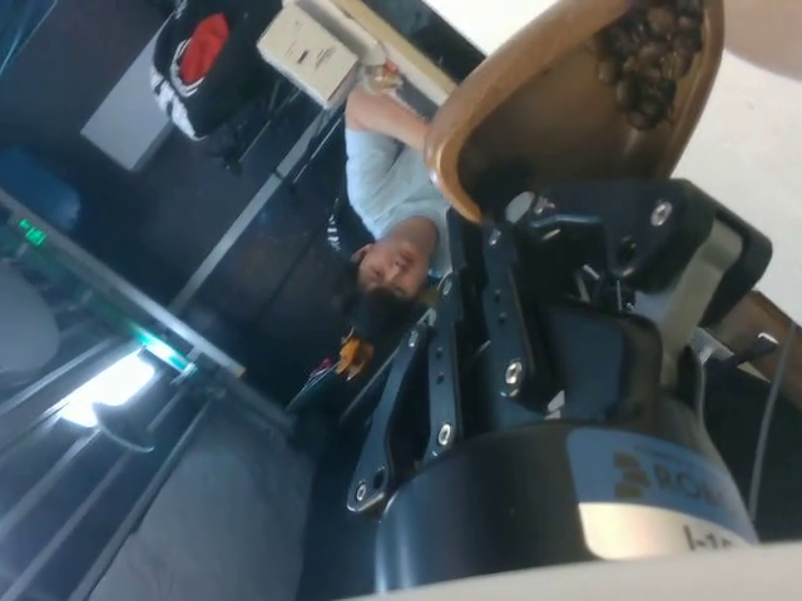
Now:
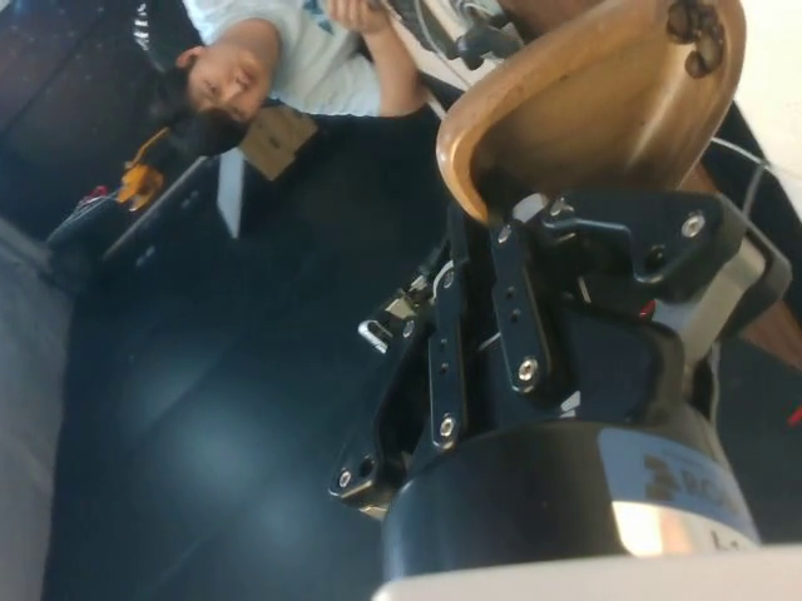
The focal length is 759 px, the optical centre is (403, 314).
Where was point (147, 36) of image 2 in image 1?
[338, 239]
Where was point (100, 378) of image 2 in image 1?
[332, 534]
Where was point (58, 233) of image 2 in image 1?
[295, 401]
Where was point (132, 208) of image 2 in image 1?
[347, 377]
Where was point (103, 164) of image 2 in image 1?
[335, 337]
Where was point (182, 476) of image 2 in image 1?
out of view
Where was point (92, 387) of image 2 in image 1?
[325, 543]
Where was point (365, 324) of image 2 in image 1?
hidden
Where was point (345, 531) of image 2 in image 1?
out of view
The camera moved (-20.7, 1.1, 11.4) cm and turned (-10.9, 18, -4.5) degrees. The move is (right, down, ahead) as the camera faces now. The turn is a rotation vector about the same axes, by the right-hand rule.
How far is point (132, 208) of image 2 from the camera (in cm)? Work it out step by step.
Match in image 1: (347, 377)
Lens distortion: small
Corrected for the turn = (347, 377) rotated by (10.9, -18, 4.5) degrees = (93, 215)
Shift in x = 93 − 132 = -39 px
Pixels from centre = 93 − 403 = -310 px
Depth = (focal length × move right − pixels from centre × move ahead) / shift = (759 × (-20.7) − (-310) × 11.4) / (-39) = (-15711.3 − (-3534)) / (-39) = -12177.3 / (-39) = 312.2 cm
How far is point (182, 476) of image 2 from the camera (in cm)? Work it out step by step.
Match in image 1: out of view, so can't triangulate
Depth by eye ≈ 252.1 cm
